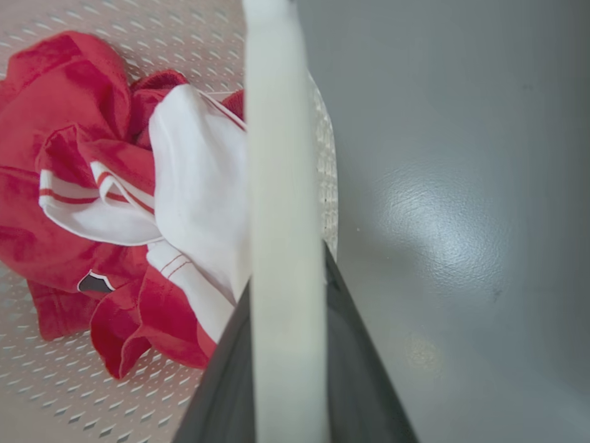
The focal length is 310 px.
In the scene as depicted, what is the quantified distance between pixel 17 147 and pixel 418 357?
0.262m

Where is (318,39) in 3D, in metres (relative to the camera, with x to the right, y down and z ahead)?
(0.015, -0.117, 0.196)

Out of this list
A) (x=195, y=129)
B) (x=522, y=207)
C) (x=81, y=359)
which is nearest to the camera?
(x=195, y=129)

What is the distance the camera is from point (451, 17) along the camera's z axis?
172 mm

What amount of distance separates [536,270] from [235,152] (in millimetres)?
169

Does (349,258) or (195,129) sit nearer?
(195,129)

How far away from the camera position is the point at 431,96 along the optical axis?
0.580 ft

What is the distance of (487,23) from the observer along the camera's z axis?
16.7cm

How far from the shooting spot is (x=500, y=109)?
6.55 inches

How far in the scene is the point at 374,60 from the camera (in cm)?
18.6

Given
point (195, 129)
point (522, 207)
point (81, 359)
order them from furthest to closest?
point (81, 359) → point (522, 207) → point (195, 129)

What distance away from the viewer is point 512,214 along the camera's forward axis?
0.167 m

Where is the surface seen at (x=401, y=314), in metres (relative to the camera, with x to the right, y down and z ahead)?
(0.065, 0.057, 0.189)

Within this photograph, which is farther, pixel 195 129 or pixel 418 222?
pixel 418 222

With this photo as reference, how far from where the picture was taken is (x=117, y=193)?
14.3 cm

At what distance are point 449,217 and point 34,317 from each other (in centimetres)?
29.6

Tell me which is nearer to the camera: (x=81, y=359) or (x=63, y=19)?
(x=63, y=19)

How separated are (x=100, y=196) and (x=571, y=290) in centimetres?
24.6

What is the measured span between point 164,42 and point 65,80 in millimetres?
56

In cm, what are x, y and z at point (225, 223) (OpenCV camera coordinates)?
(-3.4, 0.1, 14.9)

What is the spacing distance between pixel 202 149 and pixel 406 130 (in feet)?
0.386

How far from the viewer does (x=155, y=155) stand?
5.68 inches

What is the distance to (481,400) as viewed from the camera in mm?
176
